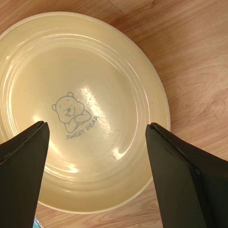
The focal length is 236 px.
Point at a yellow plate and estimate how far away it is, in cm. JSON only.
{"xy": [71, 68], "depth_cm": 23.6}
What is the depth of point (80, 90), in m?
0.239
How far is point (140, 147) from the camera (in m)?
0.231
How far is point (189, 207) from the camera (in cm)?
7.9
